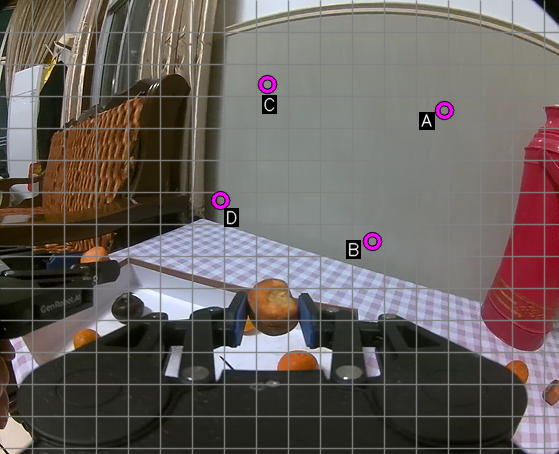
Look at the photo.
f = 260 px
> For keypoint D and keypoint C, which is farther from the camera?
Keypoint D
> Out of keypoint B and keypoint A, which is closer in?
Keypoint A
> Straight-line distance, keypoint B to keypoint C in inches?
Approximately 17.1 in
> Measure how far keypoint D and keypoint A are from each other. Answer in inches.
Approximately 23.6 in
